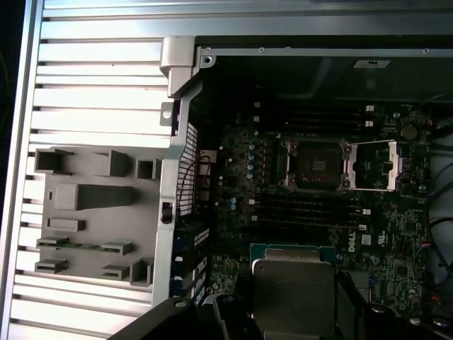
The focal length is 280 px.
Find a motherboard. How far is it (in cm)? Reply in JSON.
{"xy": [334, 176], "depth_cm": 37.6}
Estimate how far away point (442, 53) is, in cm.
23.2
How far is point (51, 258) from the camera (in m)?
0.445
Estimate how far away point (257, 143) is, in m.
0.396
